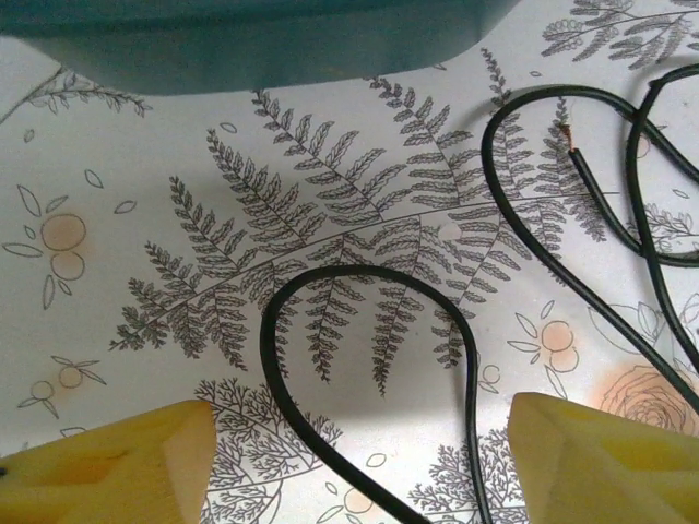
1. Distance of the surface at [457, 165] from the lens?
13.2 cm
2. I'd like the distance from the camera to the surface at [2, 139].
12.3 cm
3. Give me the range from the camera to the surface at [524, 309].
13.5 cm
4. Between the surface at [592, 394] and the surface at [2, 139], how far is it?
19.7 cm
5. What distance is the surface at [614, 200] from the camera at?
13.6 cm
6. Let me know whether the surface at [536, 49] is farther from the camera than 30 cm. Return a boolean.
false
